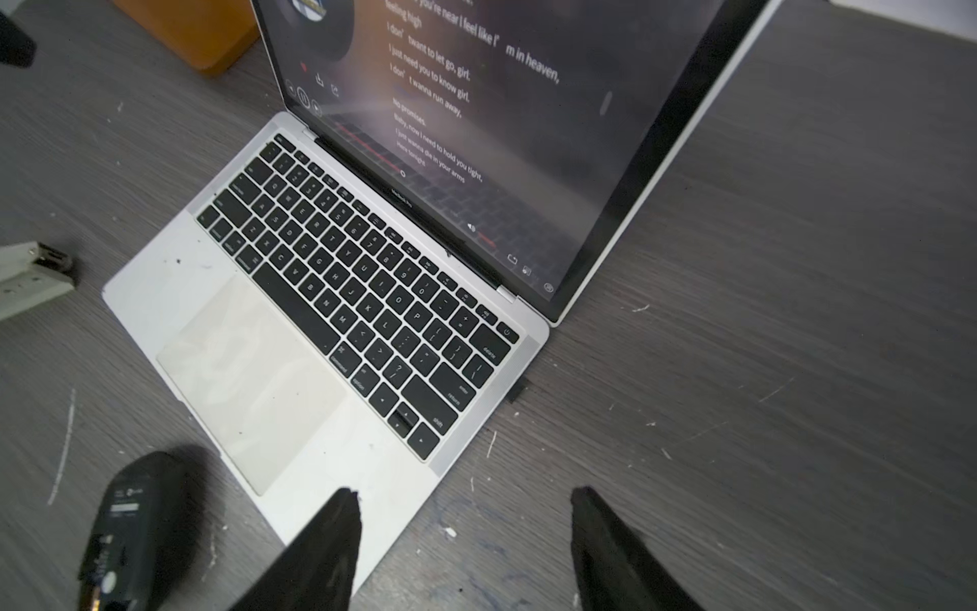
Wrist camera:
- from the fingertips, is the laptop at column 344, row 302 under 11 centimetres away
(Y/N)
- N.
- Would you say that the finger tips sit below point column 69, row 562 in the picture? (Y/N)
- N.
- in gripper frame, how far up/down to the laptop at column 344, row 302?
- Down: 2.5 centimetres.
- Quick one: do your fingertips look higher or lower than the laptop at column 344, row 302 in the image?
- Lower.
